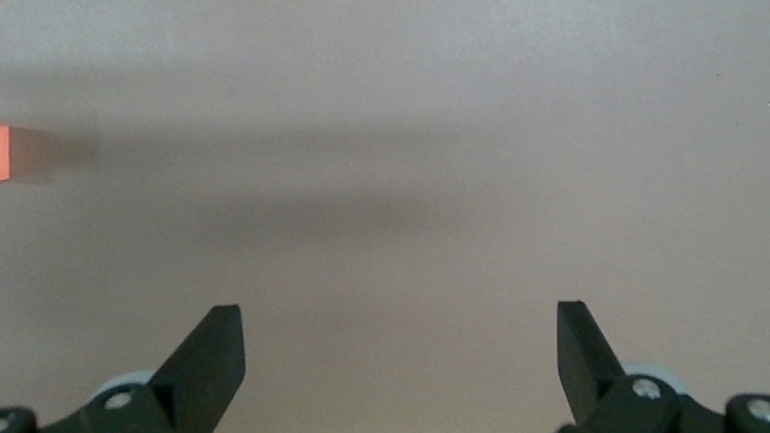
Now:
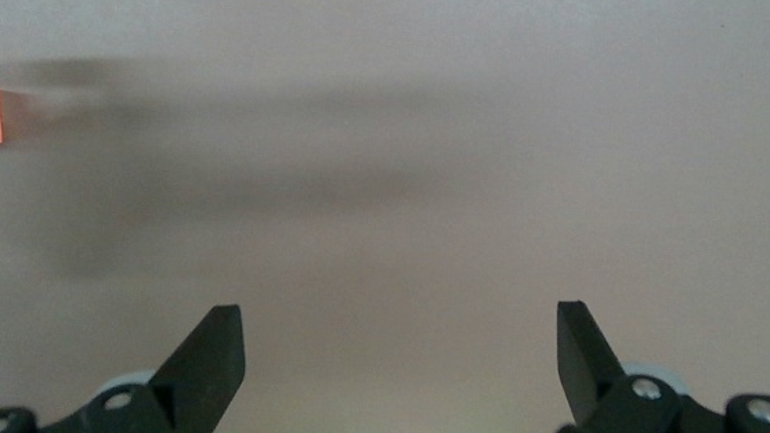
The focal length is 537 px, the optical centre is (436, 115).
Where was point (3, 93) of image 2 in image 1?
[14, 129]
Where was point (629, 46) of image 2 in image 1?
[628, 93]
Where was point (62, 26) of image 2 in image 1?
[77, 66]
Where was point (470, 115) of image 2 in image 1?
[473, 158]
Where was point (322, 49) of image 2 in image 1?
[330, 91]
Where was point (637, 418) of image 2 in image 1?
on the gripper
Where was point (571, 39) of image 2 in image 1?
[572, 86]
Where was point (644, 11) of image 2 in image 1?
[642, 60]
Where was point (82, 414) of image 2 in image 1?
on the gripper
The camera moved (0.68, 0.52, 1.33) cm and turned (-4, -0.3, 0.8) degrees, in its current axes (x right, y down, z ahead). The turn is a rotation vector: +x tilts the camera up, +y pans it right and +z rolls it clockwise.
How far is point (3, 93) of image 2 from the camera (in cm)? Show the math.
In image 1: (14, 129)
Lens distortion: small
Without the rotation = (14, 129) rotated by (4, 0.3, -0.8) degrees = (18, 97)
Shift in x = 18 − 3 = 15 px
Pixels from centre = 18 − 436 = -418 px
Depth = (focal length × move right − pixels from centre × move ahead) / shift = (537 × 0.68 − (-418) × 1.33) / 15 = (365.16 − (-555.94)) / 15 = 921.1 / 15 = 61.4 cm
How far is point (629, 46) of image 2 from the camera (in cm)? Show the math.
In image 1: (628, 93)
Lens distortion: small
Without the rotation = (628, 93) rotated by (4, 0.3, -0.8) degrees = (632, 52)
Shift in y = 52 − 46 = 6 px, too small to triangulate
Depth ≈ 56.6 cm
